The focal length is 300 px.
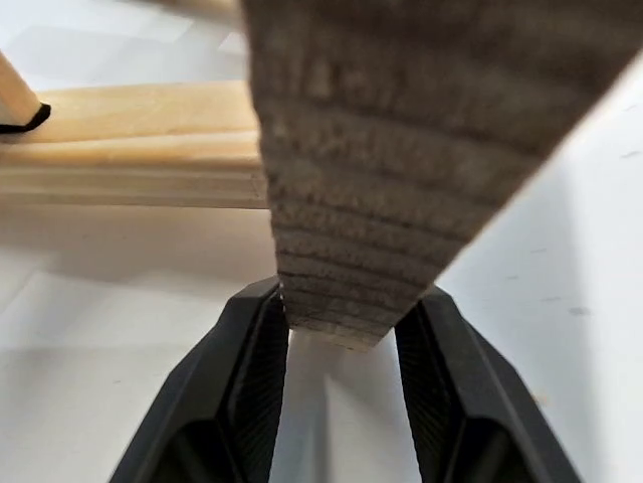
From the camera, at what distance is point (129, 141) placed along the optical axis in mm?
94

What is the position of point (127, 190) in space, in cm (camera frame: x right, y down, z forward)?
(-6.7, -2.3, 10.0)

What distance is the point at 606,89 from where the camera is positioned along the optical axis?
0.092 ft

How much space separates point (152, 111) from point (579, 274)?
0.159 m

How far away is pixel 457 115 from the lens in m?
0.031

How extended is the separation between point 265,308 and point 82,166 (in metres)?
0.079

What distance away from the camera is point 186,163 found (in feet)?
0.293

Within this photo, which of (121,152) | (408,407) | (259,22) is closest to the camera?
(259,22)

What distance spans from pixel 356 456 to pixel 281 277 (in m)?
0.060

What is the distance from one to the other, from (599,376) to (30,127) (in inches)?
8.00

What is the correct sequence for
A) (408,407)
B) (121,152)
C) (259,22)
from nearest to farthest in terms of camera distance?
(259,22), (408,407), (121,152)

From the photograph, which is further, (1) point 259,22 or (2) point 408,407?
(2) point 408,407

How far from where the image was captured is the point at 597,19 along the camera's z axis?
0.024 meters

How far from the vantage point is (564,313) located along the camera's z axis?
0.108 metres

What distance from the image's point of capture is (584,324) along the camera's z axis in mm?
106

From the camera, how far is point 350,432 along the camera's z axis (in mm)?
90

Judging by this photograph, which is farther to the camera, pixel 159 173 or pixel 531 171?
pixel 159 173

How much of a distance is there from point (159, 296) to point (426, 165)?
4.22 inches

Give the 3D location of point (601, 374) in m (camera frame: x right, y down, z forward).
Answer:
(0.087, 0.037, 0.098)

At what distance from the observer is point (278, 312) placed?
77 mm

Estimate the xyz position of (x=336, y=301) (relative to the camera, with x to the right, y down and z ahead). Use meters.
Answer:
(0.001, 0.009, 0.068)

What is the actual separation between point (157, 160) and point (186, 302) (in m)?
0.048
